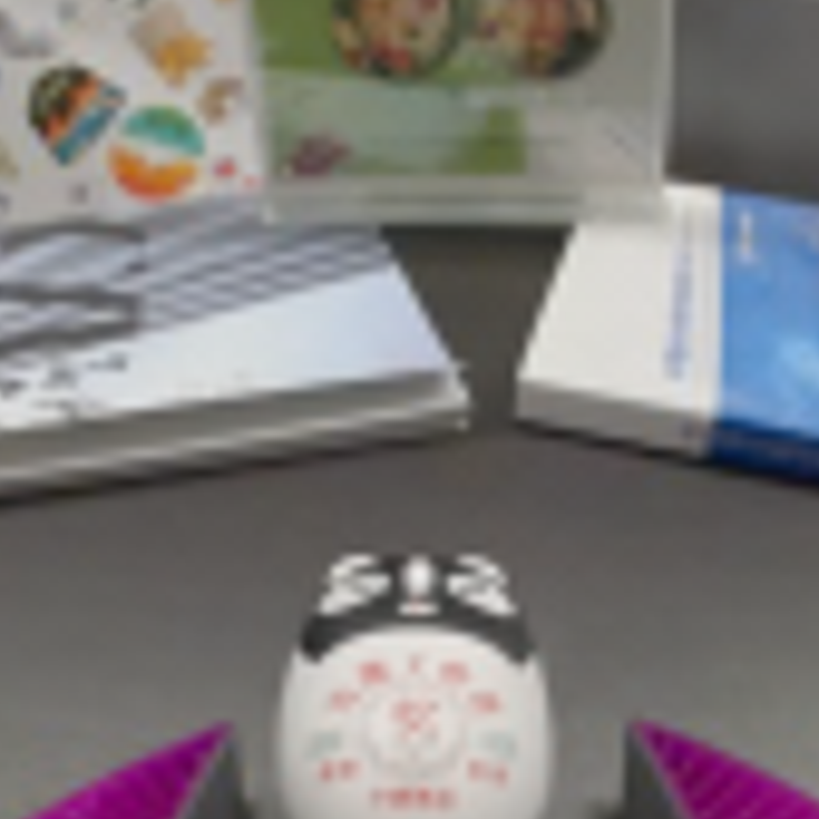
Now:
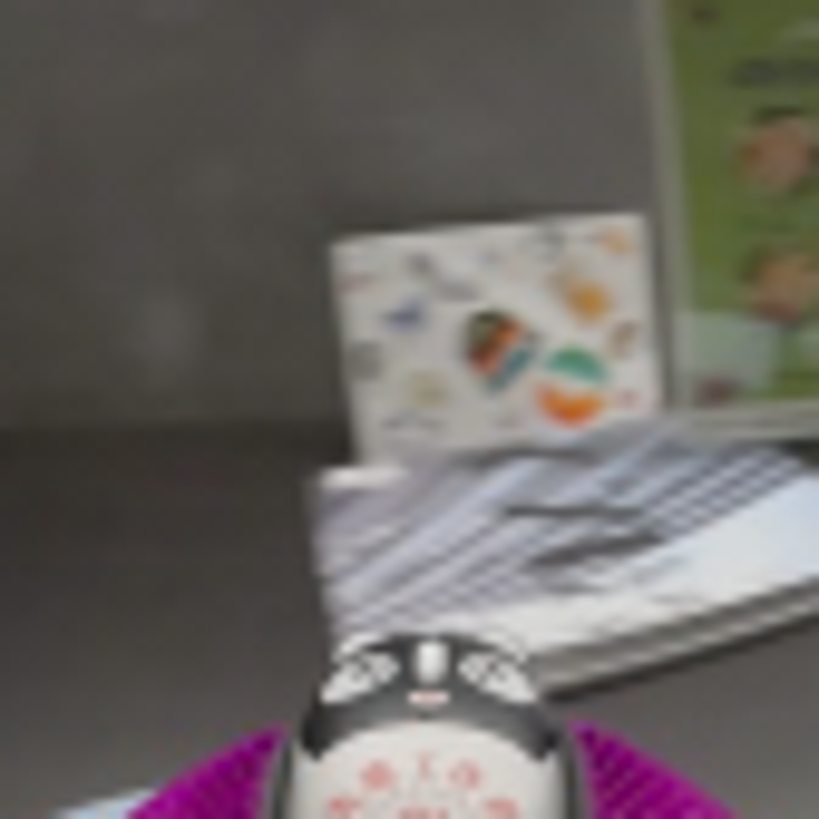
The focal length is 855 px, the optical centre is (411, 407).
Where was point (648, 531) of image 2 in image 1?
[131, 320]
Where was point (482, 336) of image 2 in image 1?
[53, 97]
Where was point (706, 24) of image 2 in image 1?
out of view
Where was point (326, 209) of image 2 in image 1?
out of view
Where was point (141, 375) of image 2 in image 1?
out of view
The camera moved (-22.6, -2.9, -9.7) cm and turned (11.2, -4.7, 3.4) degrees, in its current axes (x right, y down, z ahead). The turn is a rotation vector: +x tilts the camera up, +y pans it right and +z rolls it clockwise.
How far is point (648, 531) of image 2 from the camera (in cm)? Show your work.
Same point in image 1: (131, 320)
Lens distortion: too large to triangulate
Depth by eye ≈ 45.8 cm
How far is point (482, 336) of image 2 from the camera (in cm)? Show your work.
Same point in image 1: (53, 97)
Lens distortion: too large to triangulate
Depth by eye ≈ 57.7 cm
